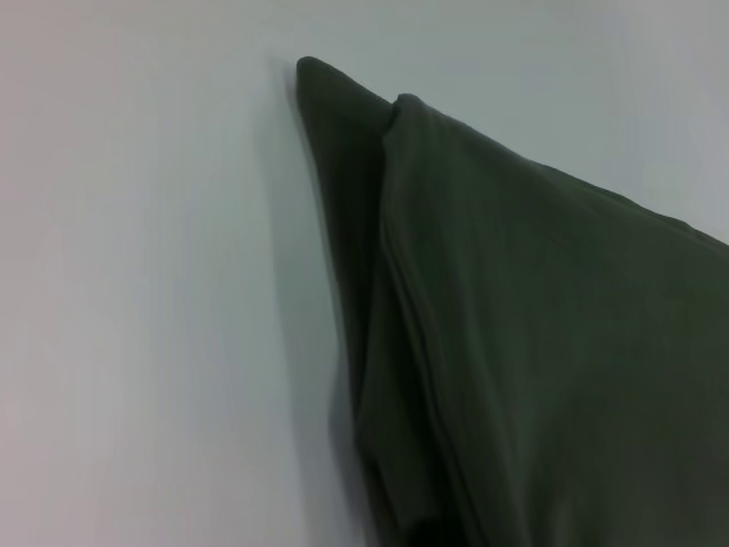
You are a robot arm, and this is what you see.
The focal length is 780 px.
Q: Which one is more in the foreground, the surface at (647, 500) or the surface at (696, 109)? Return JSON.
A: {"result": "surface at (647, 500)"}
Q: What is the depth value of the surface at (120, 13), in inches? Return JSON.
A: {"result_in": 10.0}
Q: Taking depth into account, what's the distance between the surface at (647, 500) and the surface at (475, 365), in inches? Return JSON.
A: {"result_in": 3.2}
Q: Give me the depth of the surface at (707, 43). I need it in inches. Return JSON.
A: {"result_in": 26.4}
Q: How far does the surface at (475, 365) lie from the point of view of this shot, in inches? Return JSON.
A: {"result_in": 9.9}
Q: Any idea how far the surface at (324, 113) is from the surface at (512, 224), in inches? Return JSON.
A: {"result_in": 3.7}
